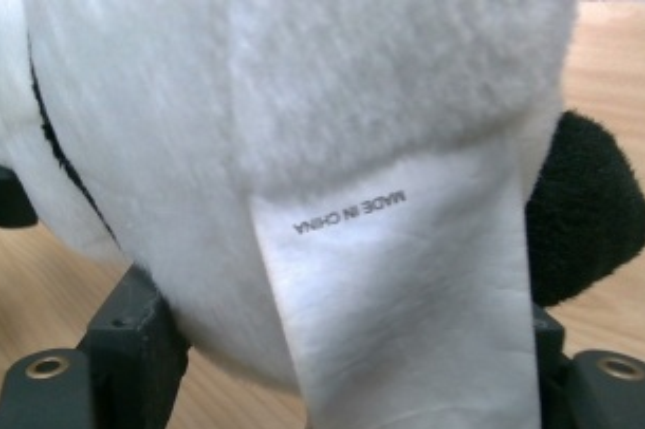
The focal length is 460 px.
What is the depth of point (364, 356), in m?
0.063
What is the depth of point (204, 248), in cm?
7.3
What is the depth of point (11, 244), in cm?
39.4
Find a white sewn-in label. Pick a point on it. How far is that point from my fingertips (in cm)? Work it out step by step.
Where the fingertips would meet: pixel (301, 280), depth ≈ 11.2 cm
White sewn-in label: pixel (392, 248), depth ≈ 5.8 cm
Forward = object depth - fingertip depth = 5.8 - 11.2 = -5.4 cm
Right of the fingertips ≈ 0.7 cm
Down from the fingertips ≈ -0.7 cm
Straight-line distance = √(forward² + right² + down²) = √((-5.4)² + 0.7² + (-0.7)²) = 5.5 cm
